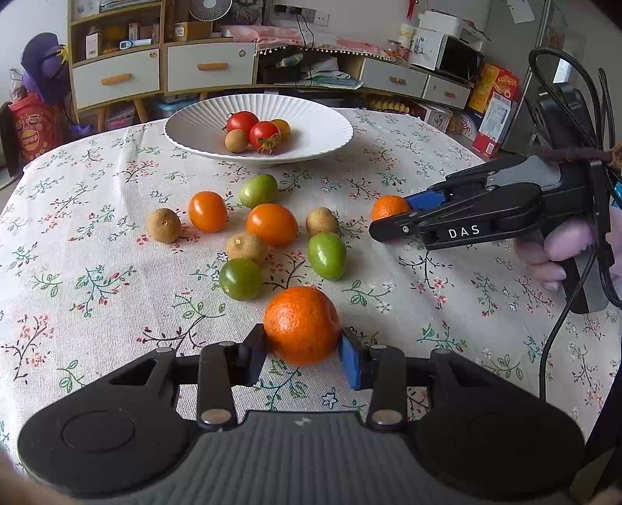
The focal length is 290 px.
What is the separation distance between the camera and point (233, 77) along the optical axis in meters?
0.973

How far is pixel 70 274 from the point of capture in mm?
166

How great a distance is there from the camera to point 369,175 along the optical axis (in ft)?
1.025

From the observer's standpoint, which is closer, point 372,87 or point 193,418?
point 193,418

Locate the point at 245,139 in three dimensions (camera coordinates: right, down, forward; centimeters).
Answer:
(-6.1, -13.4, 28.2)

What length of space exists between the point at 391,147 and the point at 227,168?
0.837 ft

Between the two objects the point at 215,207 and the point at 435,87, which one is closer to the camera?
the point at 215,207

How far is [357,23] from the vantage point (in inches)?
45.30

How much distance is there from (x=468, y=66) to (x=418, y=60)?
363 millimetres

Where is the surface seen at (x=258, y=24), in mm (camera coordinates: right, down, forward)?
(-208, -1143, 1002)

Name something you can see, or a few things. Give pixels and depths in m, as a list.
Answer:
- white ribbed plate (319, 134): 0.310 m

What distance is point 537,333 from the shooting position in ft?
0.623

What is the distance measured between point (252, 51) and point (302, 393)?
121.8 cm

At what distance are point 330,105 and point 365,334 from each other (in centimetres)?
139.0

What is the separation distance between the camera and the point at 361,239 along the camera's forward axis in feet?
0.765

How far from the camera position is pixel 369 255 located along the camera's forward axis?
22.2 centimetres

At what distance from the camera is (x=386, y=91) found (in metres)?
1.280

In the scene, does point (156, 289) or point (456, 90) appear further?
point (456, 90)
